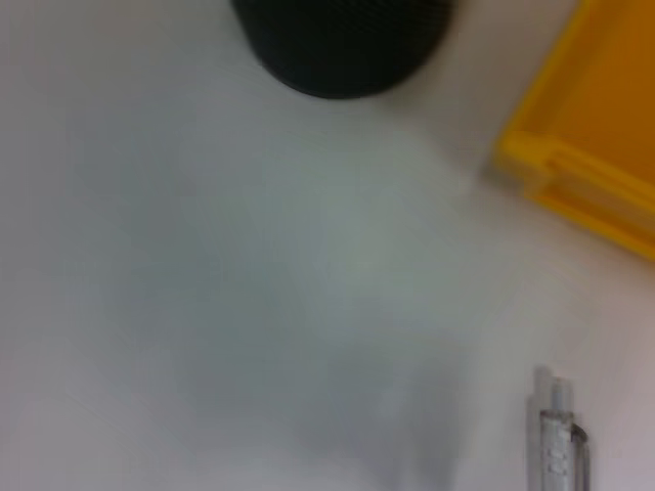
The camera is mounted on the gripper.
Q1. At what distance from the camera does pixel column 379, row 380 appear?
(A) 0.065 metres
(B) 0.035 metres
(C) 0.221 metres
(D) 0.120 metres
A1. C

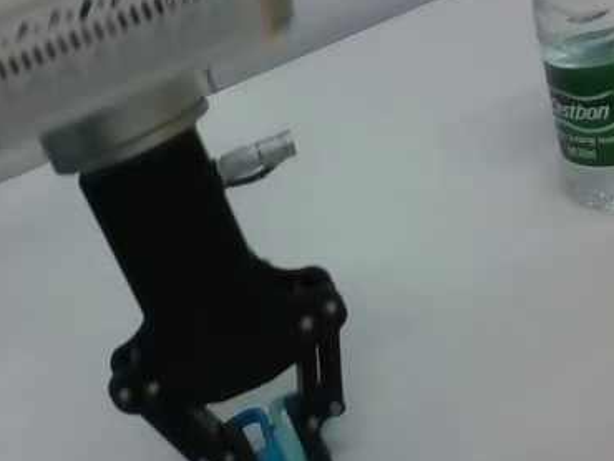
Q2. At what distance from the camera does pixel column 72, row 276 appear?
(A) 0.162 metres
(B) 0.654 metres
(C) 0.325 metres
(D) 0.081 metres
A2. B

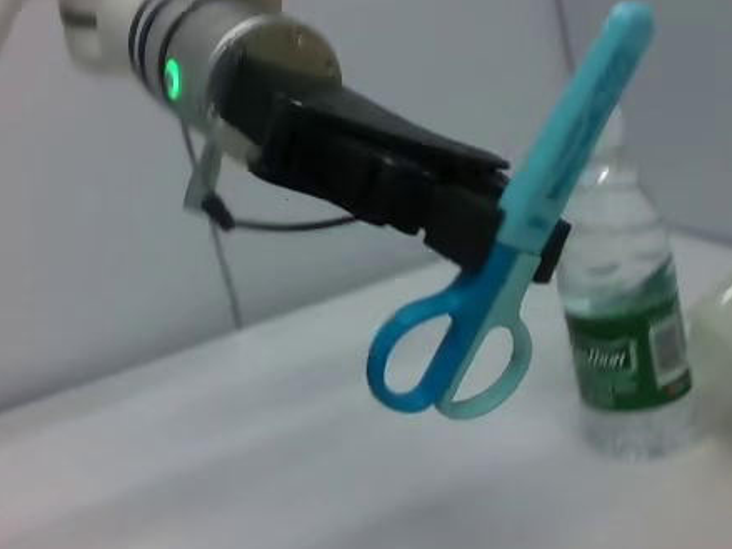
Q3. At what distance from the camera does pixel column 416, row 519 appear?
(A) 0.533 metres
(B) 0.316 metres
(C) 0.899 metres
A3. A

